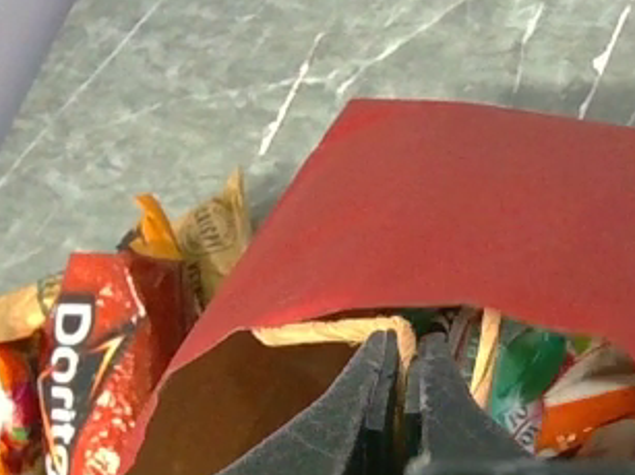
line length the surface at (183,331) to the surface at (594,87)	30.0 cm.
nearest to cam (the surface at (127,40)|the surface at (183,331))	The surface at (183,331).
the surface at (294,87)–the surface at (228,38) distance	8.7 cm.
